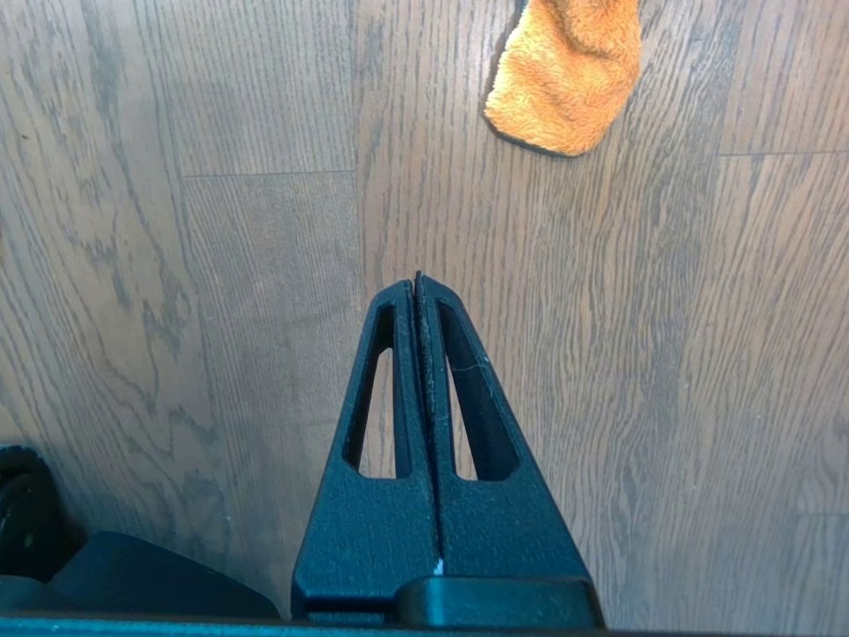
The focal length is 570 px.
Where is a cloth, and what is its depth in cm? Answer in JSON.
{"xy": [568, 67], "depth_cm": 34.7}
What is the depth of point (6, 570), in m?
0.424
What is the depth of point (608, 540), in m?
0.519
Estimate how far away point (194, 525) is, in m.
0.518
